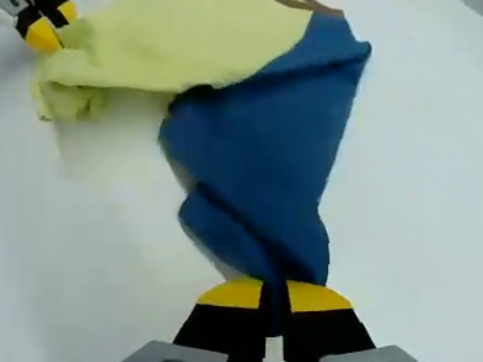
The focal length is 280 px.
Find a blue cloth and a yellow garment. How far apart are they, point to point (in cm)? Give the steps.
Blue cloth: at (258, 139), depth ≈ 16.8 cm
Yellow garment: at (177, 31), depth ≈ 23.4 cm
Difference in the image plane ≈ 13.4 cm
Depth difference = 23.4 - 16.8 = 6.6 cm
Total distance = sqrt(difference in the image plane^2 + depth difference^2) = sqrt(13.4^2 + 6.6^2) = 14.9 cm
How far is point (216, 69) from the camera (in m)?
0.21
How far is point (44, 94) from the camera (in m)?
0.17
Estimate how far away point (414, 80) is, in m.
0.26
